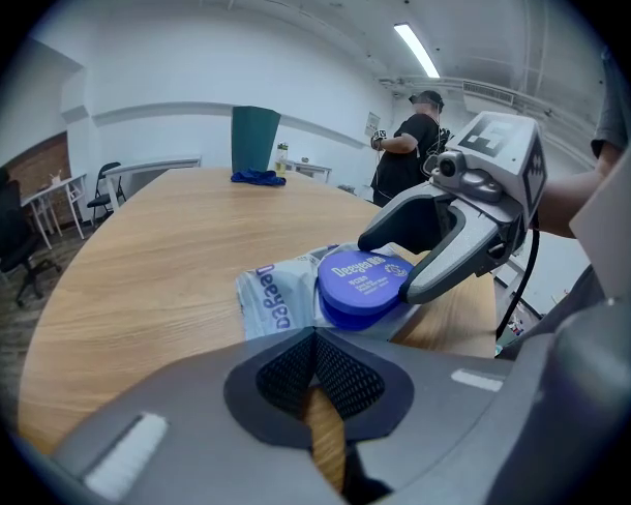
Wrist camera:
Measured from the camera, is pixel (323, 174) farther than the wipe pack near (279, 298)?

yep

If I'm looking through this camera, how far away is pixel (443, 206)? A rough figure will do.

That's 13 cm.

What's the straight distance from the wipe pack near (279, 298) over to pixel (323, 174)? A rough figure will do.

It's about 332 cm.

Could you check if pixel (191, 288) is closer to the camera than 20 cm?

yep

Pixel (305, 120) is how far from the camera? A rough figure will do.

It's 222 cm away.

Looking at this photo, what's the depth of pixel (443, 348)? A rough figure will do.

12 cm, roughly.

